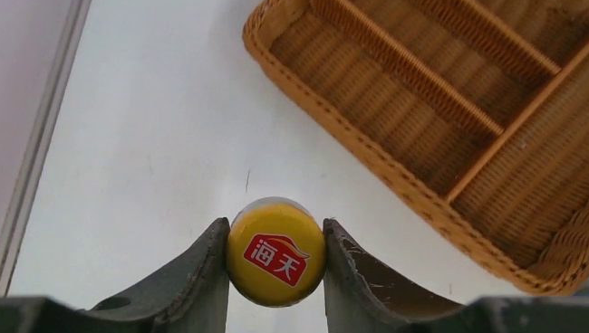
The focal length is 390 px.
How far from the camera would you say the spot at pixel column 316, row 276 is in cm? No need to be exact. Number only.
12
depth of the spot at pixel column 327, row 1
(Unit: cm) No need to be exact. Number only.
42
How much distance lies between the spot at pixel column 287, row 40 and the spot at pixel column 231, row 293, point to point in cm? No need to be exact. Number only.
29
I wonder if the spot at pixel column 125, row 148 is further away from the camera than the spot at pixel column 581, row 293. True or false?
true
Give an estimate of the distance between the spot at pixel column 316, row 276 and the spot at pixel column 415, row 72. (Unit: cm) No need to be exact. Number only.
33
